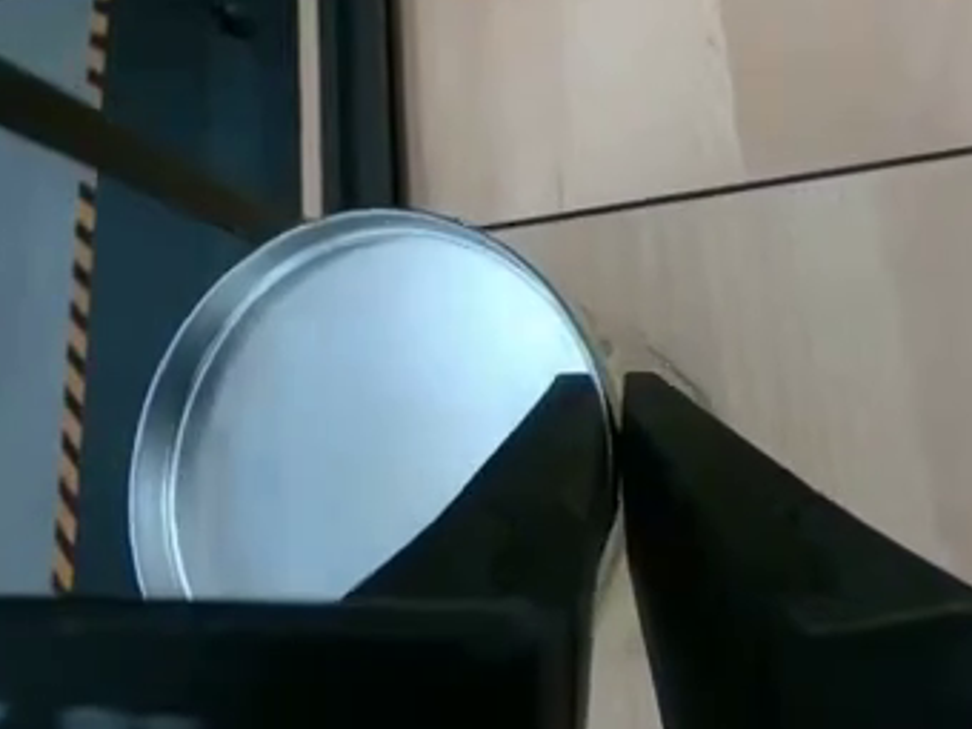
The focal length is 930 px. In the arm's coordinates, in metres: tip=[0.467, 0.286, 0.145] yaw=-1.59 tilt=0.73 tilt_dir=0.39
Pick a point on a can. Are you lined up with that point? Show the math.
Can: at (321, 410)
Going straight down, the gripper lands at: (749, 481)
Error right in the picture ≈ -0.035 m
Error up in the picture ≈ 0.001 m
Picture right, in the arm's axes = (cos(yaw), sin(yaw)) = (cos(-1.59), sin(-1.59)) = (-0.019, -1.000)
Picture up, in the arm's axes = (-sin(yaw), cos(yaw)) = (1.000, -0.019)
Move = error right × picture right + error up × picture up = -0.035 × (-0.019, -1.000) + 0.001 × (1.000, -0.019) = (0.002, 0.035) m
Goal = tip + move = (0.467, 0.286) + (0.002, 0.035) = (0.469, 0.321) m
Distance to move = √(0.002² + 0.035²) = 0.035 m
Lined up (within 0.02 m)? 0.035 ≥ 0.02, so no
